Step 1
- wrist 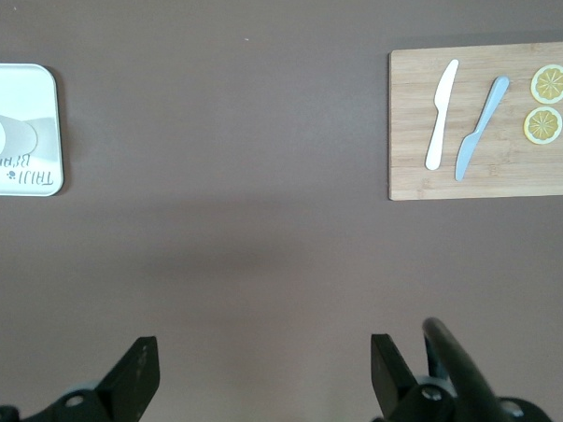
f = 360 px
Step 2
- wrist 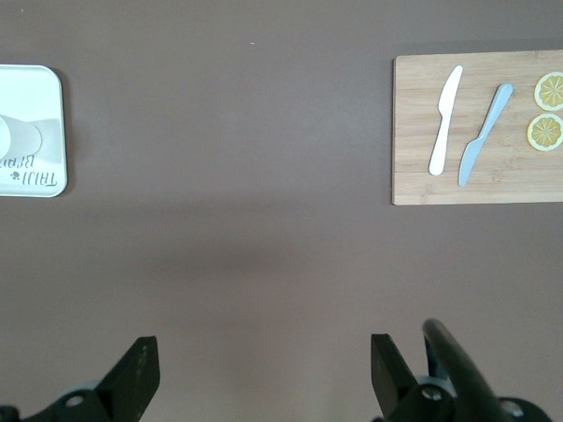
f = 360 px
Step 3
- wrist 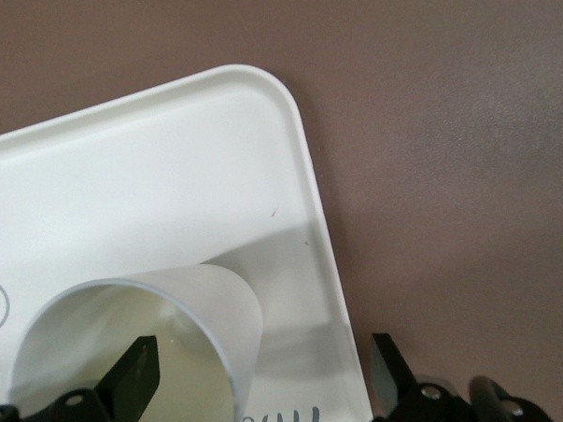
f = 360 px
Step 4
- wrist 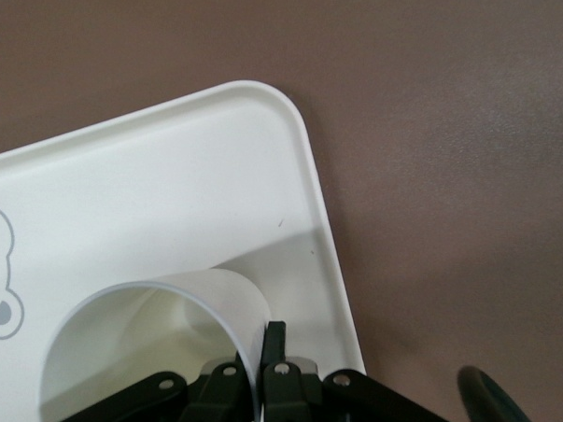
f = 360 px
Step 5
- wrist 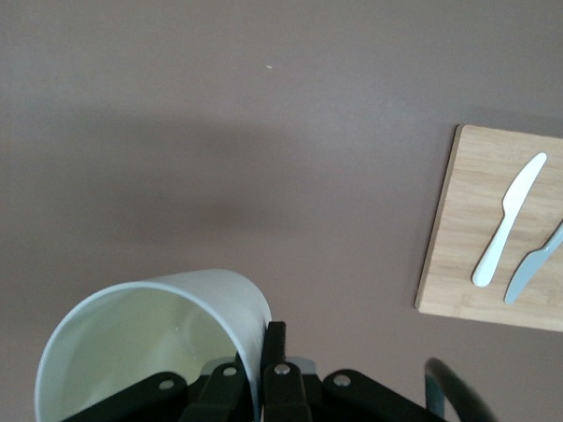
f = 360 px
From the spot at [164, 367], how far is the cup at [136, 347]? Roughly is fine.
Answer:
0.02 m
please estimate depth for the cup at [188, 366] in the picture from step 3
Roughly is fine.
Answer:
0.19 m
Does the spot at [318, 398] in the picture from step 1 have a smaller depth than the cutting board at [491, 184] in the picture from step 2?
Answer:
No
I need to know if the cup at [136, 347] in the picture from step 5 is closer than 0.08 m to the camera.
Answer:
No
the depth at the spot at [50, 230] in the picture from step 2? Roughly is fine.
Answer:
0.65 m
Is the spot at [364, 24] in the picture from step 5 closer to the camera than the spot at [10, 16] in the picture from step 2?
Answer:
Yes
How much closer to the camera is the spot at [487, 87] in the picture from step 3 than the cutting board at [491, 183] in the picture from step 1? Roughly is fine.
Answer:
0.41 m
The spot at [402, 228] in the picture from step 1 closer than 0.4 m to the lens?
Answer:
No
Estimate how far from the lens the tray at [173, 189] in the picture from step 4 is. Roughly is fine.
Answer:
0.20 m
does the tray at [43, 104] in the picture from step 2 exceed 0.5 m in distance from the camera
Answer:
Yes
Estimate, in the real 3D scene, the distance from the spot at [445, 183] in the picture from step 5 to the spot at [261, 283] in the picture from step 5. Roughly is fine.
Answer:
0.26 m
